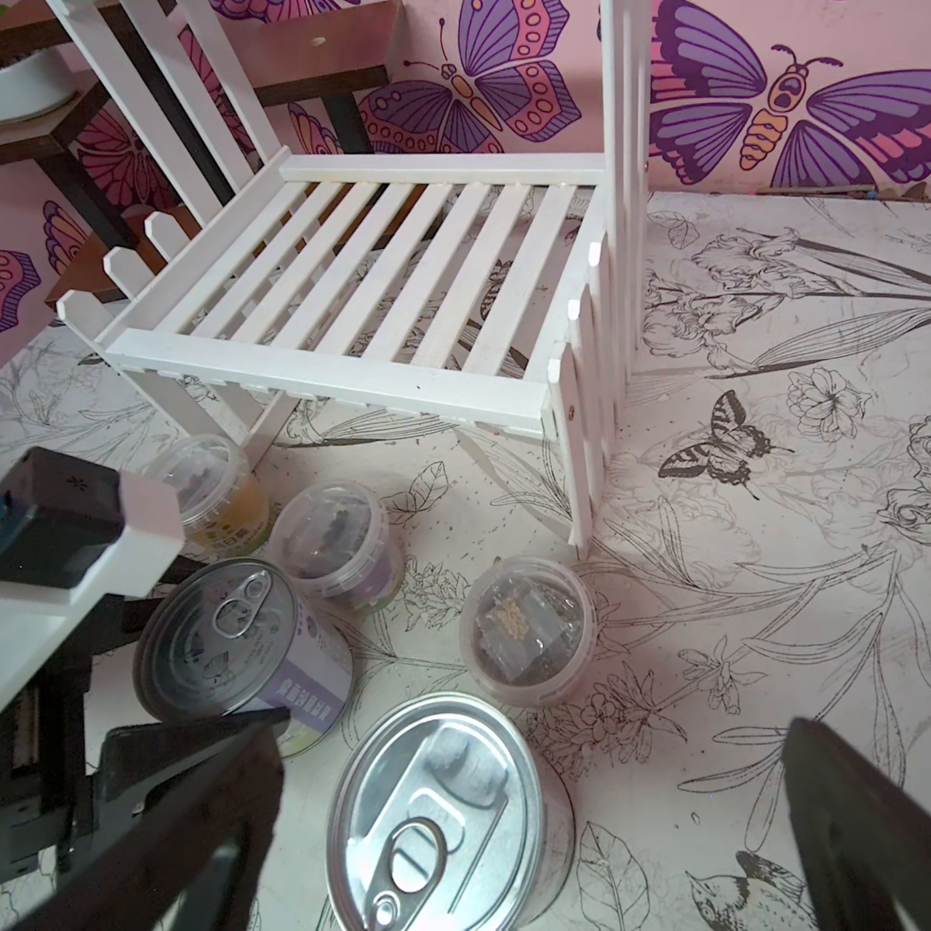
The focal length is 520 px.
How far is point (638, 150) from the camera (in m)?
0.298
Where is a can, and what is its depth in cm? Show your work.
Pixel: (239, 648)
Edges: (148, 623), (351, 679)
Size in the image = √((351 − 148)² + (679 − 623)²) = 211 px
Physical size ≈ 10.3 cm
Distance = focal length × physical size ÷ size in the image = 520 × 10.3 ÷ 211 = 25.4 cm
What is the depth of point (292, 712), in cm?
25.9
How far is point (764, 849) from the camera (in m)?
0.252
